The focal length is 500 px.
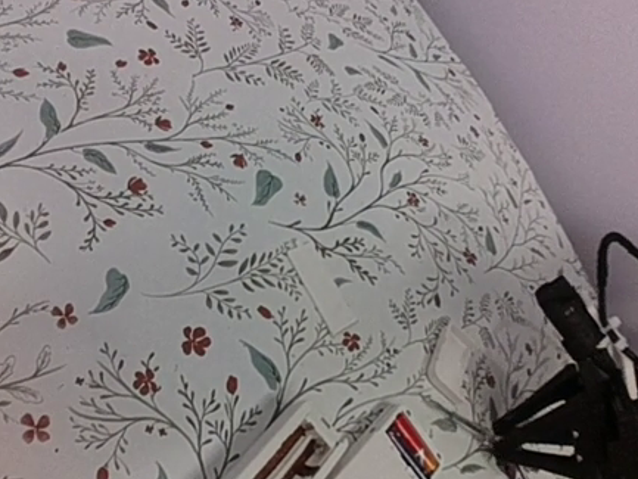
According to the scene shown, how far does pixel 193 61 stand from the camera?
0.346 metres

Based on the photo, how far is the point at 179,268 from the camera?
26.3 cm

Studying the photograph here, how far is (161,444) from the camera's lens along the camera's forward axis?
0.696ft

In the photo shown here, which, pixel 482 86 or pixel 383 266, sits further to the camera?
pixel 482 86

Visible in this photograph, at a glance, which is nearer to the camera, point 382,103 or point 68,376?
point 68,376

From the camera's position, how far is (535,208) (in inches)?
23.22

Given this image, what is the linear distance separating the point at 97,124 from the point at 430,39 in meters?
0.511

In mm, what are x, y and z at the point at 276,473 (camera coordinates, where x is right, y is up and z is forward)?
(-21, -110, 218)

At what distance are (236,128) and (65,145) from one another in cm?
12.1

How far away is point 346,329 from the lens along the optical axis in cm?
31.3

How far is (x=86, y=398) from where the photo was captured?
202mm

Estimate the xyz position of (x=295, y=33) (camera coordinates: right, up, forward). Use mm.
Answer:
(-23, 193, 444)

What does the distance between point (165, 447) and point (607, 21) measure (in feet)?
2.332

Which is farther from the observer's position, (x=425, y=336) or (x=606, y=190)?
(x=606, y=190)

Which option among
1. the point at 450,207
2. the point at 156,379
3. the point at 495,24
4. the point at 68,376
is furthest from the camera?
the point at 495,24

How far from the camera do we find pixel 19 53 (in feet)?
0.852

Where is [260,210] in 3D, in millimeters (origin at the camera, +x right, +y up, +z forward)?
(-37, 19, 317)

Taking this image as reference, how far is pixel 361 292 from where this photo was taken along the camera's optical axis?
13.24 inches

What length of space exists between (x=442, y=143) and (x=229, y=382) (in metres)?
0.361

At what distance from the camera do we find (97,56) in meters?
0.295

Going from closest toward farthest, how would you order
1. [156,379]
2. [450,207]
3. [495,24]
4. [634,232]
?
1. [156,379]
2. [450,207]
3. [634,232]
4. [495,24]

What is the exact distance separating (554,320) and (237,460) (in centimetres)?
20.8

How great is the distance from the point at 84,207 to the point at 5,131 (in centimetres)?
6.5
